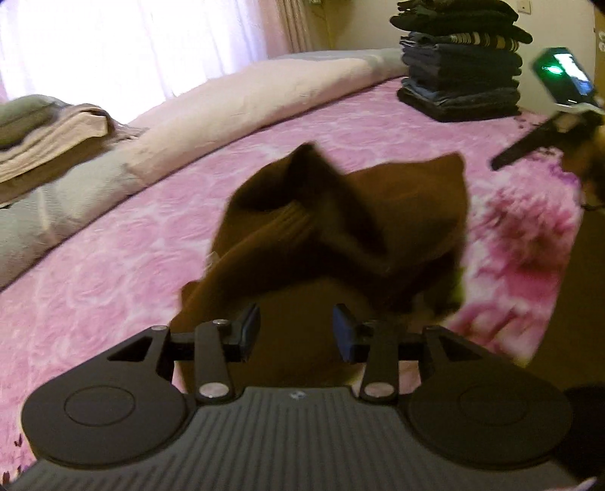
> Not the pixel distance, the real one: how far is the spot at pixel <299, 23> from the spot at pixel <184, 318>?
198.6 cm.
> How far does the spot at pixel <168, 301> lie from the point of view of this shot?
30.8 cm.
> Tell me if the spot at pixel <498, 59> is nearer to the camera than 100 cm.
Yes.
